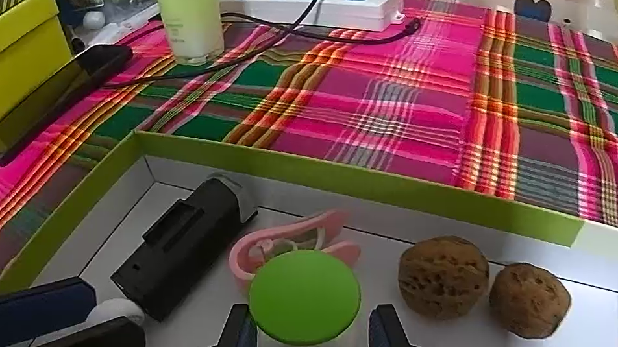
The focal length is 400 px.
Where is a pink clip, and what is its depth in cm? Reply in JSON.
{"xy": [313, 233], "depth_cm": 15.4}
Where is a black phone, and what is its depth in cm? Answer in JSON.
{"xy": [89, 69], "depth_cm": 30.3}
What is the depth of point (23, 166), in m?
0.240
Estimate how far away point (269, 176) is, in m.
0.166
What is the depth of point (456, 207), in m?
0.138
